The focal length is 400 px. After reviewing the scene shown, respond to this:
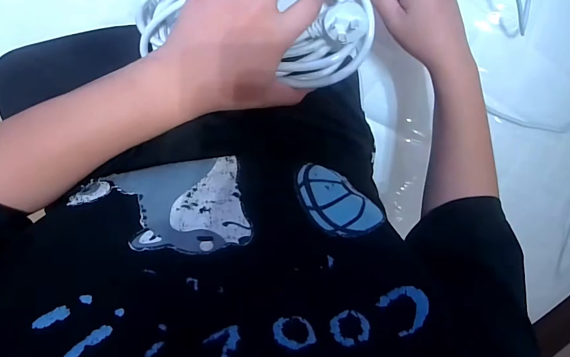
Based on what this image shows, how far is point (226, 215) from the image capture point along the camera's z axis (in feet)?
1.024

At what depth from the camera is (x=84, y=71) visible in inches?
14.27

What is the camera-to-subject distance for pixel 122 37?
355 mm

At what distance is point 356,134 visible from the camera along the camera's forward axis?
0.414 meters

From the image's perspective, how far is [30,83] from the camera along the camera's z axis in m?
0.346

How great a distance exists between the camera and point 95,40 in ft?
1.117

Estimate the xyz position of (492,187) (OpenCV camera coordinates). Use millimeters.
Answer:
(218, 21, 381)

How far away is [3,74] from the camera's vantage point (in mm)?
320

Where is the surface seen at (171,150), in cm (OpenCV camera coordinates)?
(-10.0, -2.4, 34.4)

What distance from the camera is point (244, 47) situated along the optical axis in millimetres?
288

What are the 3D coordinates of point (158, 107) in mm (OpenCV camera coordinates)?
(-92, -51, 278)

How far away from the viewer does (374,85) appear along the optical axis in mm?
527
